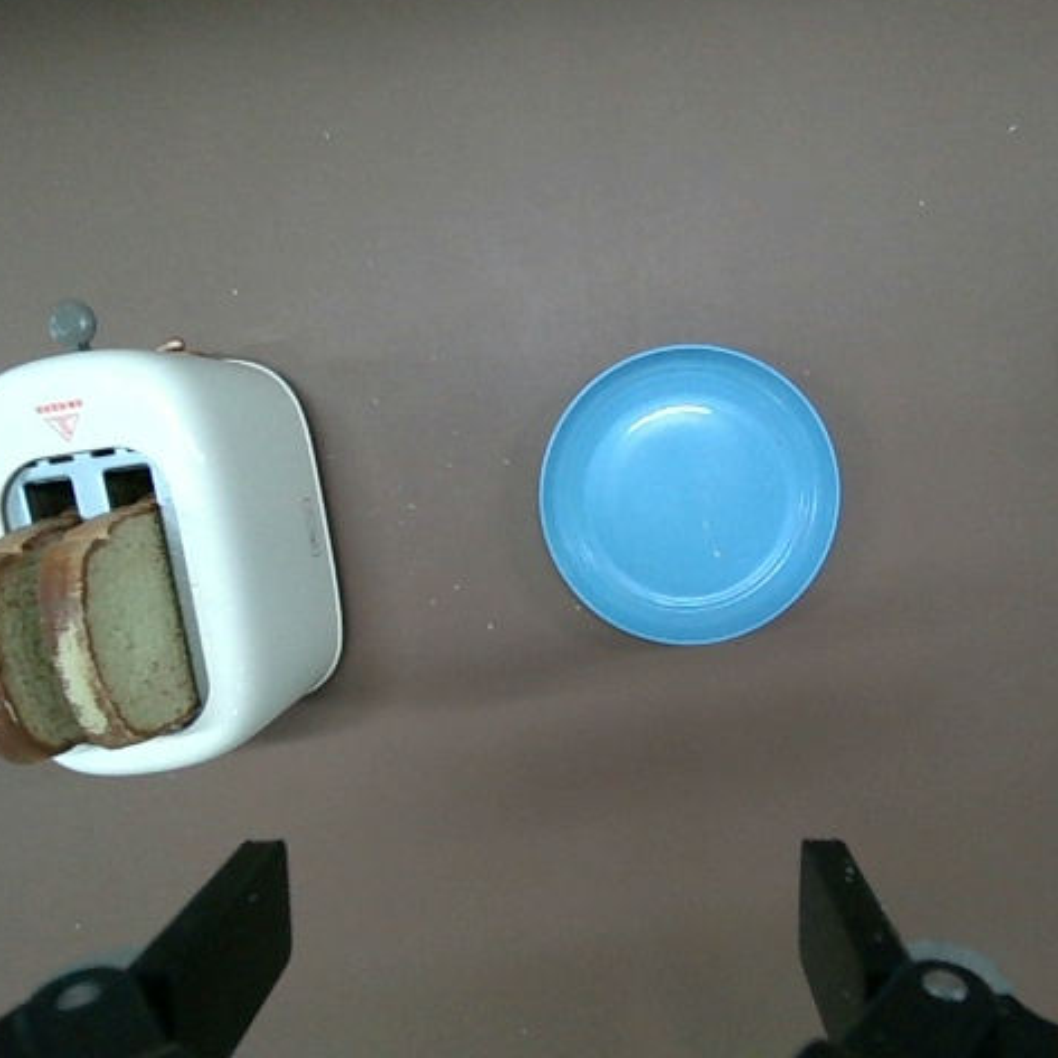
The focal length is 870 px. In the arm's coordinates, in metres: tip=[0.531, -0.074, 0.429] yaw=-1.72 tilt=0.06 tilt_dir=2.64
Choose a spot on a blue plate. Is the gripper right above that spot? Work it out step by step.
Blue plate: pixel (692, 466)
Where the gripper would land: (600, 533)
Offset right in the picture ≈ 0.063 m
Offset up in the picture ≈ 0.044 m
Picture right, in the arm's axes = (cos(yaw), sin(yaw)) = (cos(-1.72), sin(-1.72)) = (-0.149, -0.989)
Picture up, in the arm's axes = (-sin(yaw), cos(yaw)) = (0.989, -0.149)
Move = offset right × picture right + offset up × picture up = 0.063 × (-0.149, -0.989) + 0.044 × (0.989, -0.149) = (0.034, -0.069) m
Target = tip + move = (0.531, -0.074) + (0.034, -0.069) = (0.565, -0.143) m
Length of the move = √(0.034² + (-0.069)²) = 0.077 m
Lined up (within 0.02 m)? 0.077 ≥ 0.02, so no
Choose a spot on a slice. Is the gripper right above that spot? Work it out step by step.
Slice: pixel (5, 676)
Where the gripper would land: (600, 533)
Offset right in the picture ≈ -0.255 m
Offset up in the picture ≈ -0.026 m
Picture right, in the arm's axes = (cos(yaw), sin(yaw)) = (cos(-1.72), sin(-1.72)) = (-0.149, -0.989)
Picture up, in the arm's axes = (-sin(yaw), cos(yaw)) = (0.989, -0.149)
Move = offset right × picture right + offset up × picture up = -0.255 × (-0.149, -0.989) + (-0.026) × (0.989, -0.149) = (0.012, 0.256) m
Target = tip + move = (0.531, -0.074) + (0.012, 0.256) = (0.543, 0.182) m
Length of the move = √(0.012² + 0.256²) = 0.256 m
Lined up (within 0.02 m)? 0.256 ≥ 0.02, so no
